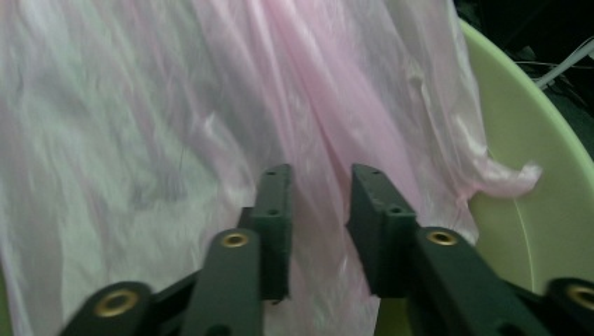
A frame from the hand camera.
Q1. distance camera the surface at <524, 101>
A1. 13.4 centimeters

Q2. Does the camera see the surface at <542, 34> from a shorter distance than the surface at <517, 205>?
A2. no

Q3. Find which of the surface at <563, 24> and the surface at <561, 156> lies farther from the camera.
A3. the surface at <563, 24>

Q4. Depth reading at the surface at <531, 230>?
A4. 13.3 centimeters

